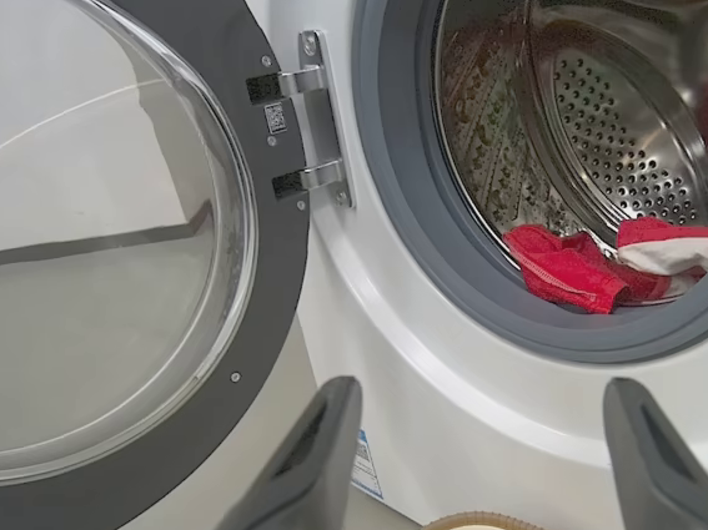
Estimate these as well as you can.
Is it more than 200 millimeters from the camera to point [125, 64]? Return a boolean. true
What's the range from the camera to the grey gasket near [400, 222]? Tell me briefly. Its depth is about 527 millimeters.
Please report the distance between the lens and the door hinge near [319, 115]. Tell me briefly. Roughly 537 millimeters from the viewpoint.
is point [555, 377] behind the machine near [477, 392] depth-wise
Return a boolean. false
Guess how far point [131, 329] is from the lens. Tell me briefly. That's 481 millimeters.
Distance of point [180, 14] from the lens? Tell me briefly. It's 461 millimeters away.
